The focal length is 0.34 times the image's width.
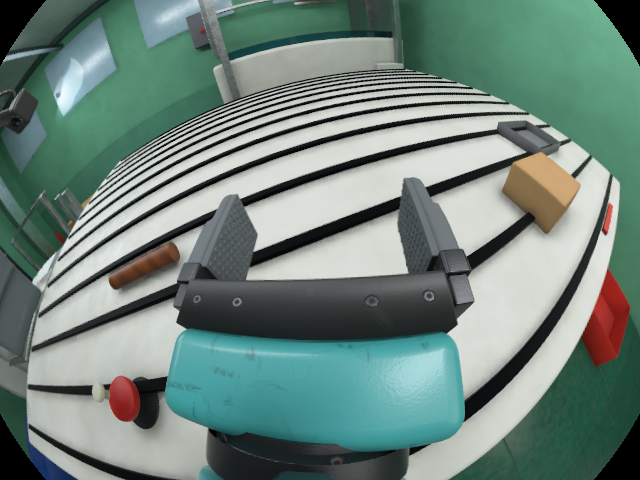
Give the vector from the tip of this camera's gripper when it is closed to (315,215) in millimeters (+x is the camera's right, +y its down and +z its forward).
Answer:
(-10, -29, 301)

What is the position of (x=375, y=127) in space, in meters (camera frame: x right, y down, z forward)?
(0.184, -0.373, 0.646)

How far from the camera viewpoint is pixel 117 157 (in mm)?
2513

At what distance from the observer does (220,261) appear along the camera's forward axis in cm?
10.1

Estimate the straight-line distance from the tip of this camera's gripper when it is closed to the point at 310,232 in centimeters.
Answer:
25.5

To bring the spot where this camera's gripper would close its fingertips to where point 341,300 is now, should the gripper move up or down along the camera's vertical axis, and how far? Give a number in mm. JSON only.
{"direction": "down", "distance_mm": 37}

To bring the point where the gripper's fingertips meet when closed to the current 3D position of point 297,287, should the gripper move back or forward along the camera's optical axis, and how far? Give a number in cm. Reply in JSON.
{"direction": "back", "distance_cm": 6.2}

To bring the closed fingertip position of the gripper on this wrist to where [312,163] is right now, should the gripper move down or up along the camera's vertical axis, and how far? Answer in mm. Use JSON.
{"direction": "up", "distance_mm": 186}

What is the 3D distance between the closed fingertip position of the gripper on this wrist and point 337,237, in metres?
0.259

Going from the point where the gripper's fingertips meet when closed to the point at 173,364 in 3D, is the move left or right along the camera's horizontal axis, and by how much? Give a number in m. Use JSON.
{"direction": "left", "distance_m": 0.050}

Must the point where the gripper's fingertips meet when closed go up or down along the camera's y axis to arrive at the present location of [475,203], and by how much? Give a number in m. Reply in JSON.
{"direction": "up", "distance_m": 0.060}

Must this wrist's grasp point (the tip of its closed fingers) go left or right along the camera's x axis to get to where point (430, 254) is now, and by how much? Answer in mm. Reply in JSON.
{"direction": "right", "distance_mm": 42}

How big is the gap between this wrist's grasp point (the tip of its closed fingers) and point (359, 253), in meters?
0.240

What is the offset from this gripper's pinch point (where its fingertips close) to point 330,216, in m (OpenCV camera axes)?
(0.020, -0.027, 0.293)

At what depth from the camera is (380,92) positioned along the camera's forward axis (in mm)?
1027

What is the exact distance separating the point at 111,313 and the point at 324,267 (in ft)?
1.656

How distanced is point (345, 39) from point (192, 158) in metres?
2.250

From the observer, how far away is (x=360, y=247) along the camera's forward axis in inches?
14.37

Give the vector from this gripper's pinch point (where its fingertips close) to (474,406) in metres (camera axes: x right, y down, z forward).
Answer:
(0.187, 0.222, 0.034)

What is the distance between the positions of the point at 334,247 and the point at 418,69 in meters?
3.459
